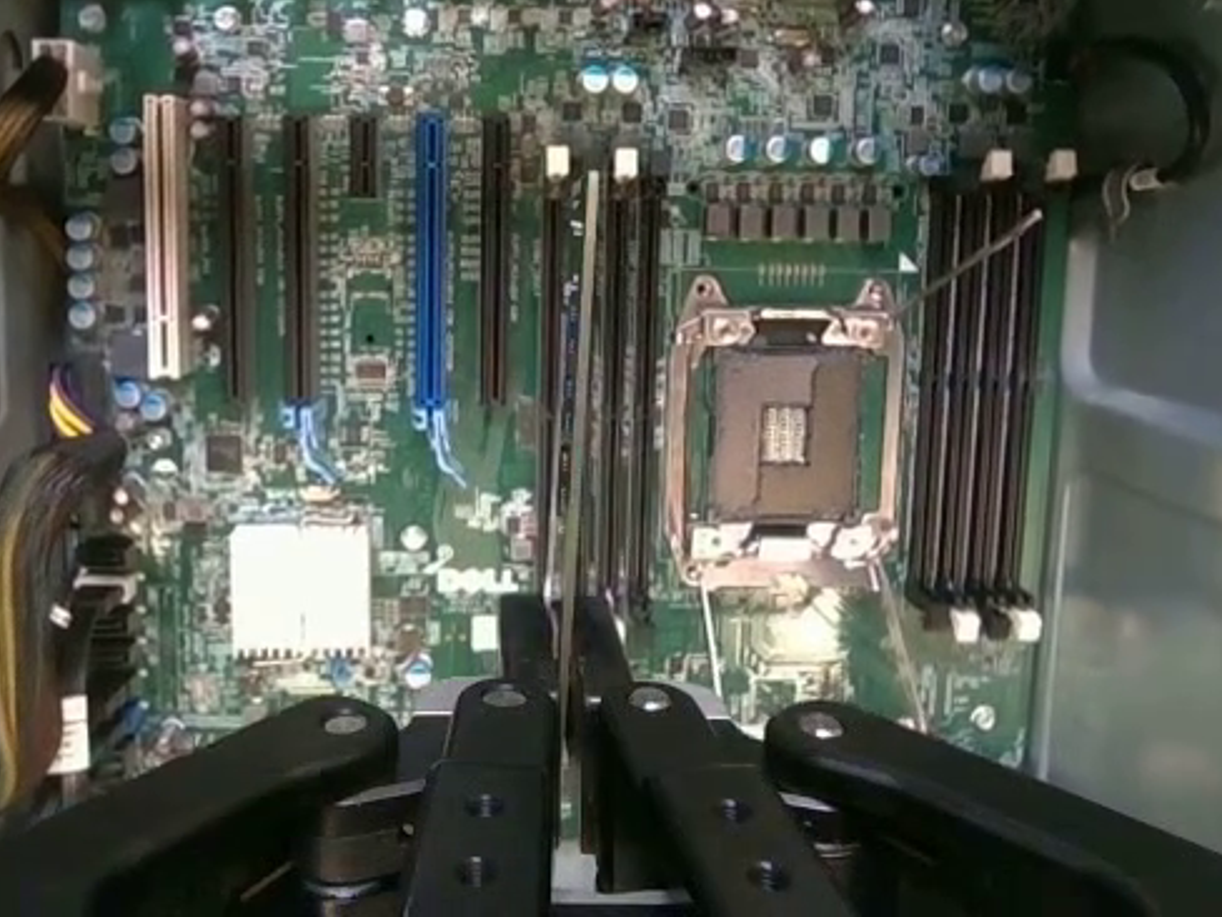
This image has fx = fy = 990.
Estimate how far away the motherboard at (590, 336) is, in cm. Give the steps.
Real size ≈ 32.1 cm
Edge pixels: (68, 336), (1055, 336)
Size in pixels = 1055 - 68 = 987 px
Depth = focal length · real size / size in pixels = 990 · 32.1 / 987 = 32.2 cm
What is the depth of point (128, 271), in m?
0.313
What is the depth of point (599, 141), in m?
0.312
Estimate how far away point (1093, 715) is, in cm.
30.5
